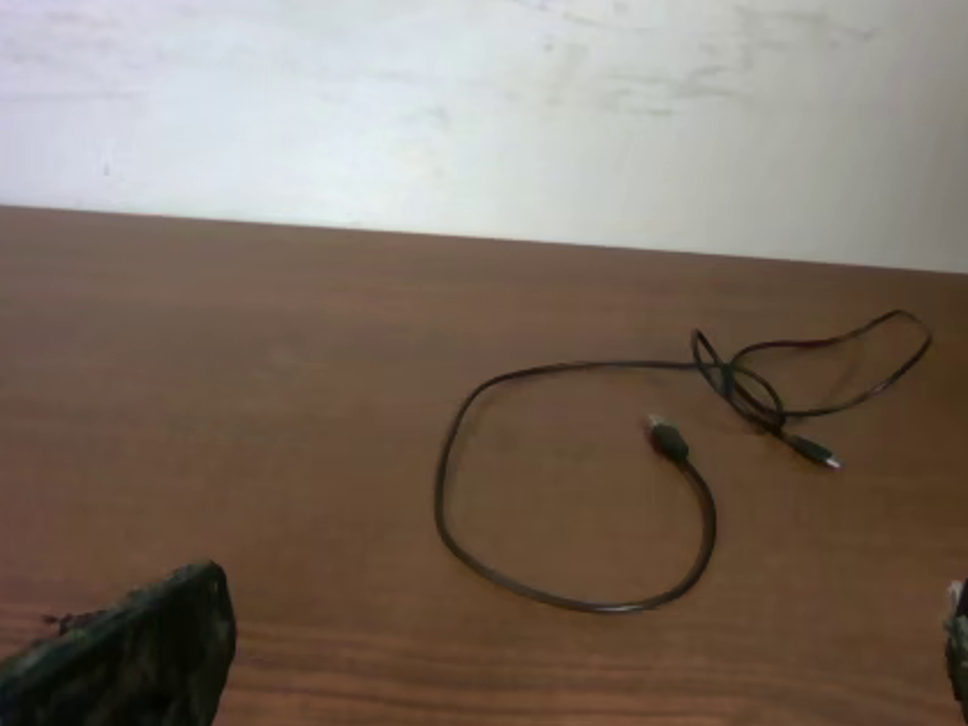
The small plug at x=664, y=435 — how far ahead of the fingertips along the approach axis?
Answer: about 0.269m
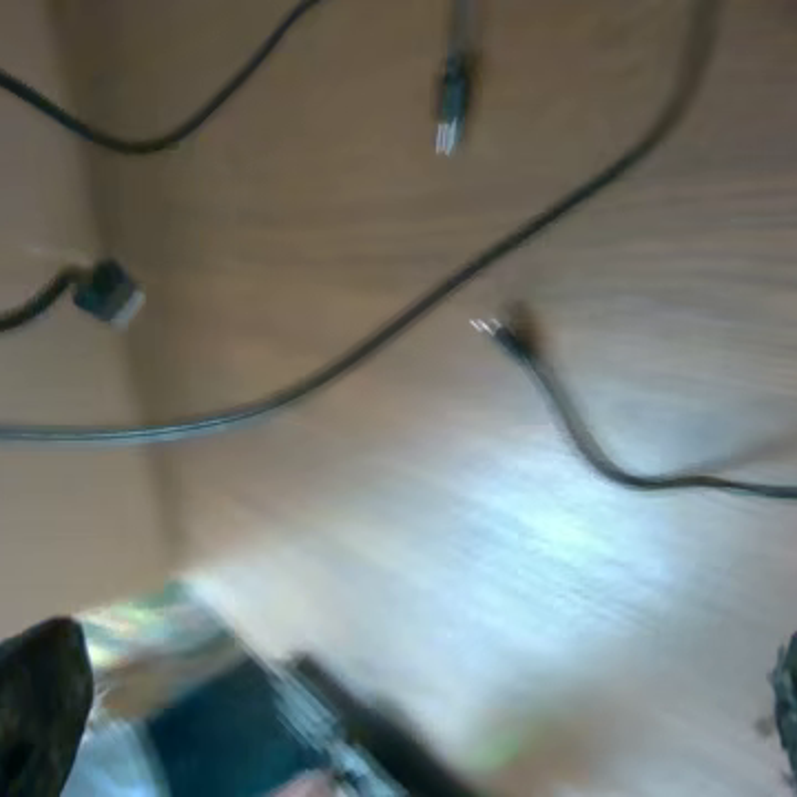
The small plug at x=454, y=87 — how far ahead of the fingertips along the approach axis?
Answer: about 0.240m
